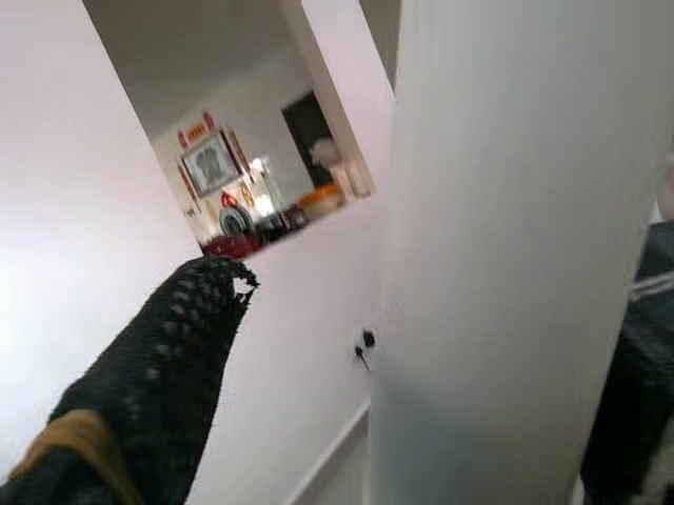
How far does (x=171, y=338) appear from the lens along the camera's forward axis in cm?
6.5

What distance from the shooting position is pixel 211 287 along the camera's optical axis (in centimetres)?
7.5

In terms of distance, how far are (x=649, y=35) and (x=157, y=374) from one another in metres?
0.066

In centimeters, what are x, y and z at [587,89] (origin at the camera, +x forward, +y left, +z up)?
(3.5, -2.1, 1.3)

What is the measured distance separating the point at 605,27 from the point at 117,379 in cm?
6.4

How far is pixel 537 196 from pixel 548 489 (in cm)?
4.2

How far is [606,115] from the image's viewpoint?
1.41 inches

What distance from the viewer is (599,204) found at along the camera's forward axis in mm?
39

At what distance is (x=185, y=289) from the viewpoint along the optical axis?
7.0 centimetres

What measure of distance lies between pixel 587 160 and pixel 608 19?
11 millimetres

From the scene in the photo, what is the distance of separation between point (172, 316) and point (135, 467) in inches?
0.82

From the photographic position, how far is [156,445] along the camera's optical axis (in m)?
0.060

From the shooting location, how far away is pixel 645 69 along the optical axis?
34 mm

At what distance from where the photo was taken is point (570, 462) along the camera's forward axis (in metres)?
0.056

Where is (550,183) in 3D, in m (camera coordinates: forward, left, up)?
(0.039, -0.019, 0.006)

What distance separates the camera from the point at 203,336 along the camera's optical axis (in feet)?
0.229

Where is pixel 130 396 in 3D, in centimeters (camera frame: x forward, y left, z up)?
(5.5, 2.7, -1.9)

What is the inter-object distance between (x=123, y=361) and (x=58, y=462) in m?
0.016
